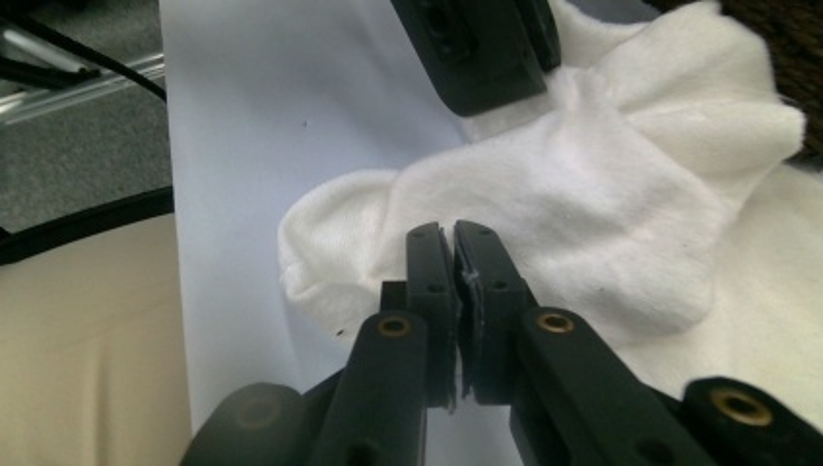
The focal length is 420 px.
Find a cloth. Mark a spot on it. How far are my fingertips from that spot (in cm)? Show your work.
Where the fingertips would meet: pixel (444, 256), depth: about 11.2 cm
Cloth: pixel (610, 189), depth: about 8.5 cm
Ahead = object depth - fingertip depth = 8.5 - 11.2 = -2.7 cm
Right of the fingertips: about 3.2 cm
Down from the fingertips: about -1.5 cm
Total distance = sqrt(ahead^2 + right^2 + down^2) = sqrt((-2.7)^2 + 3.2^2 + (-1.5)^2) = 4.4 cm
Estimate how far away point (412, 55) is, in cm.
15.7
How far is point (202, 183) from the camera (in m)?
0.139
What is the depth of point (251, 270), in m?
0.124
